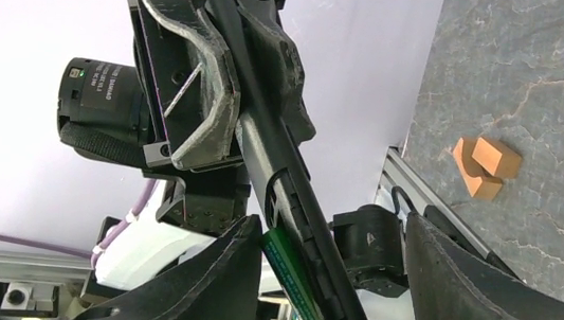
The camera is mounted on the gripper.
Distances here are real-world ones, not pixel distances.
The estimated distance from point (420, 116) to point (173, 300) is 25.7 inches.
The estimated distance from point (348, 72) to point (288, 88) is 24.1 inches.
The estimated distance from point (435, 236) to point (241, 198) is 9.9 inches.
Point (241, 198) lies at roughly 14.0 inches from the camera.
